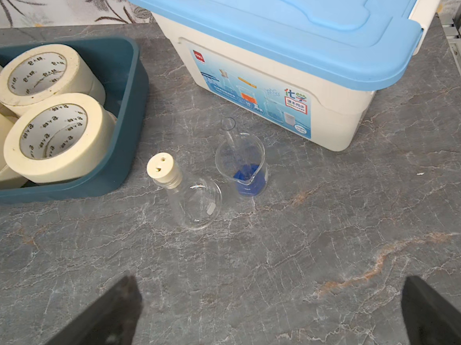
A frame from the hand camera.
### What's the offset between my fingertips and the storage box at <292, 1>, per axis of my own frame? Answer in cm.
right 2.1; up 8.5; forward 22.4

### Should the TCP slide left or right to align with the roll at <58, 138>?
left

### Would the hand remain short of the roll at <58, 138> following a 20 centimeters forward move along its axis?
Yes

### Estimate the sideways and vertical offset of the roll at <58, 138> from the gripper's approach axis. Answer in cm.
left 30.2; down 7.9

